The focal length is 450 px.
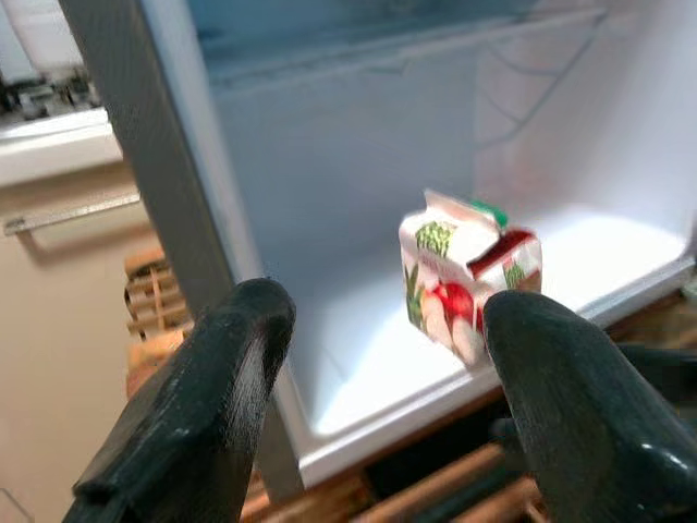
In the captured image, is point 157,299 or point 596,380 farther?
point 157,299

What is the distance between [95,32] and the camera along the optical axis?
0.452 ft

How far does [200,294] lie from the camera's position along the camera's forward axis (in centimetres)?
19.2

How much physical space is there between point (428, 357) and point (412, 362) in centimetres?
1.2

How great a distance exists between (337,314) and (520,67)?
29.5 cm

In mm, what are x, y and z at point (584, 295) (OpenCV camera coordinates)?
(177, 23, 337)

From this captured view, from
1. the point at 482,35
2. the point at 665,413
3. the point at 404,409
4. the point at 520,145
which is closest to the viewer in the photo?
the point at 665,413

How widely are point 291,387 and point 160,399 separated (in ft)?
0.631

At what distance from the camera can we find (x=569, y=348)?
0.070m

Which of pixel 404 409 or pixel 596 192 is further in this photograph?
pixel 596 192

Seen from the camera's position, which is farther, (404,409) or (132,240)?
(132,240)

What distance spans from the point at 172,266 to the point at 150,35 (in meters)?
0.085

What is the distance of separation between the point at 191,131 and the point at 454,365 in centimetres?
22.0

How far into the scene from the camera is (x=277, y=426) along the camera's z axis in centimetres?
24.9

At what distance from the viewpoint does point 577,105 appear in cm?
40.6

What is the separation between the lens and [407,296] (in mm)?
336

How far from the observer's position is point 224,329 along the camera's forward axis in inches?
2.87

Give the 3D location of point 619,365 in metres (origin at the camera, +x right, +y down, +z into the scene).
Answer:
(0.040, 0.015, 0.065)

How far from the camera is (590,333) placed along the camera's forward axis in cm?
7.3

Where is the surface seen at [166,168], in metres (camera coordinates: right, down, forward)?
(-0.069, -0.036, 0.163)

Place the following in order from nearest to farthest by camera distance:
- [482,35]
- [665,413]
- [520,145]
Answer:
[665,413] < [482,35] < [520,145]

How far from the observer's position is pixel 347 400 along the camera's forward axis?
28.8 cm

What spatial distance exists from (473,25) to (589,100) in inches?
4.89
